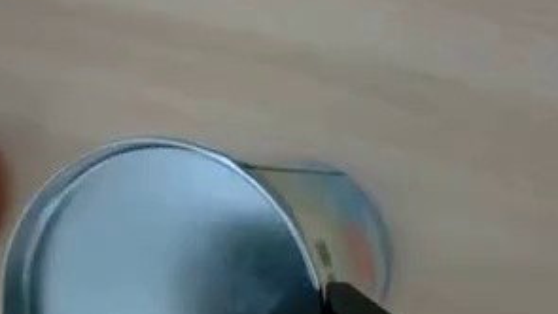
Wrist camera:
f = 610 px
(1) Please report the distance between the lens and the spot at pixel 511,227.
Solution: 8.6 inches
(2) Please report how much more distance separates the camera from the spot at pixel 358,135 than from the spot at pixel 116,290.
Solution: 4.2 inches
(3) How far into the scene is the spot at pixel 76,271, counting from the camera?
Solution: 5.0 inches
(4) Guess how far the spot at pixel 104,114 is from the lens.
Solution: 9.6 inches
